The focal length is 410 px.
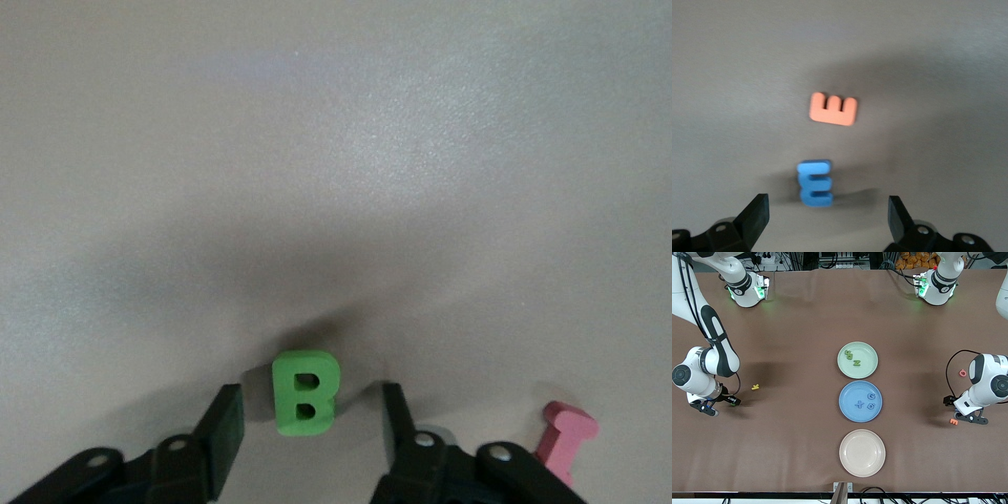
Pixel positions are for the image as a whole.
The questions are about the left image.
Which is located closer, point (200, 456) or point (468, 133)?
point (200, 456)

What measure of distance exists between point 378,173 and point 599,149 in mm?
79

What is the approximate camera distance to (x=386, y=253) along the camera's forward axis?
150 mm

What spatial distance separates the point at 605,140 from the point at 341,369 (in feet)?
0.42

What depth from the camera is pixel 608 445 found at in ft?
0.52

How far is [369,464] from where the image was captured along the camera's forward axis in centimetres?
16.1

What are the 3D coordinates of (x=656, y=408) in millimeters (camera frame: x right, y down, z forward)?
(122, 60, 155)

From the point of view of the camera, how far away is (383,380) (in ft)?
0.51

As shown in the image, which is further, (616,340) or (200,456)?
(616,340)

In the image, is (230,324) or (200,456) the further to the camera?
(230,324)

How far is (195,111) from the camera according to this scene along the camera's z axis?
145 mm

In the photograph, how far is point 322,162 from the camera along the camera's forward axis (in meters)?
0.15

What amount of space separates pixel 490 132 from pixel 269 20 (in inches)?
3.42

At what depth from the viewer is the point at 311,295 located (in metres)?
0.15

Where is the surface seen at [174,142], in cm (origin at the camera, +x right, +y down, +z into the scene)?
(-5.9, -4.0, 14.6)

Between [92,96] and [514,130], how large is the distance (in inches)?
5.96

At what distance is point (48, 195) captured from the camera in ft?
0.49
